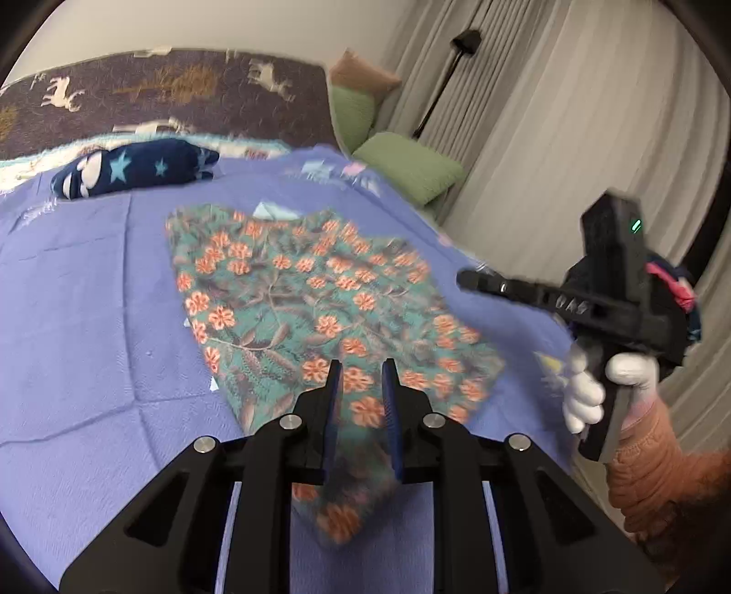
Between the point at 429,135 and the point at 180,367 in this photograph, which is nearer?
the point at 180,367

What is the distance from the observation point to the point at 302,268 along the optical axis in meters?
0.259

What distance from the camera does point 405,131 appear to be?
137.5 centimetres

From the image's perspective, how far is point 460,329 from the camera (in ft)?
0.793

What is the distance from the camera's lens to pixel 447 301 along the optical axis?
13.02 inches

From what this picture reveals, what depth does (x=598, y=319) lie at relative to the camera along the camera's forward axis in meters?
0.130

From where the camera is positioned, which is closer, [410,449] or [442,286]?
[410,449]

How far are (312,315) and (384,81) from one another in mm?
1609

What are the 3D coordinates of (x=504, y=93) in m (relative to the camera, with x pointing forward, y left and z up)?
(0.930, -0.659, 0.946)

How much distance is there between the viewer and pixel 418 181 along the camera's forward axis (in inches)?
43.48

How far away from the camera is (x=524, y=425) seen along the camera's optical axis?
20.8 cm

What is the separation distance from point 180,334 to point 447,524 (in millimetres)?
189

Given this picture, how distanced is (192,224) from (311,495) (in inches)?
9.57

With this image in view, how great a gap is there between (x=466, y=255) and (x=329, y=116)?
998 mm

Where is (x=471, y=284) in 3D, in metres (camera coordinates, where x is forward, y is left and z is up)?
(0.208, -0.084, 0.009)

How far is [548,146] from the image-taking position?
2.904ft

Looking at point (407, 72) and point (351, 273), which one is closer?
point (351, 273)

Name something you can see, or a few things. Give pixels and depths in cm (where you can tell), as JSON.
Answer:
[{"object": "floral garment", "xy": [301, 297], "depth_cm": 22.0}, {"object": "bed", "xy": [92, 320]}]
